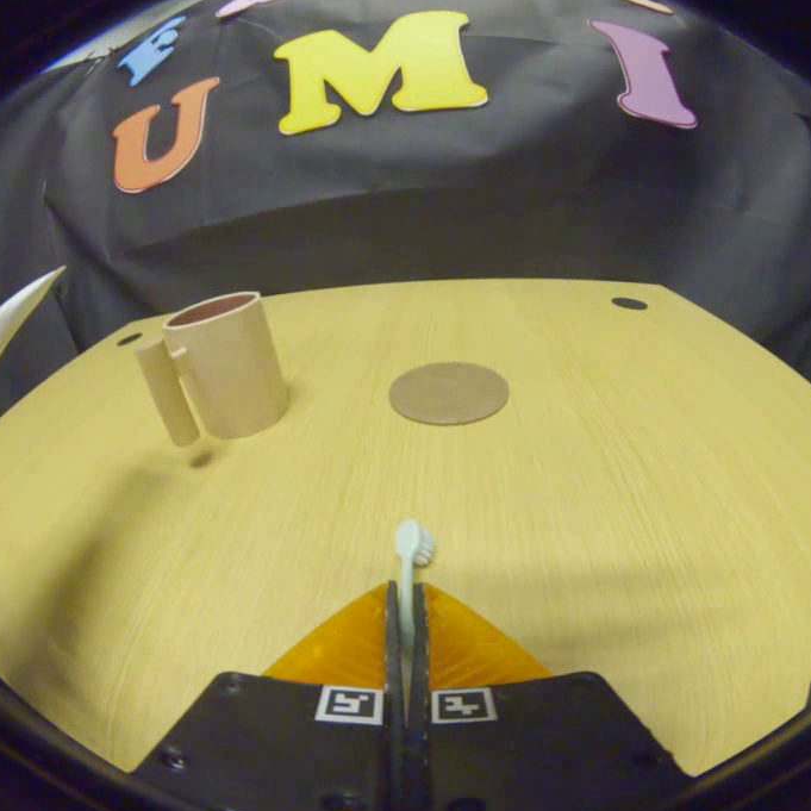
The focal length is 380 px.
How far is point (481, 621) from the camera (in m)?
0.11
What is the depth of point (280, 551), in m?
0.18
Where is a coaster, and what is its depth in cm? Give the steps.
Pixel: (448, 393)
Opposite edges: (390, 393), (510, 393)
Size in the image = 510 - 390 = 120 px
True size ≈ 9.5 cm
Depth = focal length · true size / size in the image = 380 · 9.5 / 120 = 30.1 cm
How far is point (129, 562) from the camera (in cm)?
16.8
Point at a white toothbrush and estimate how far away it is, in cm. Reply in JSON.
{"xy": [410, 550], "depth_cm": 16.3}
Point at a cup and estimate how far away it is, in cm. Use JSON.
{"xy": [225, 366], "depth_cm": 23.6}
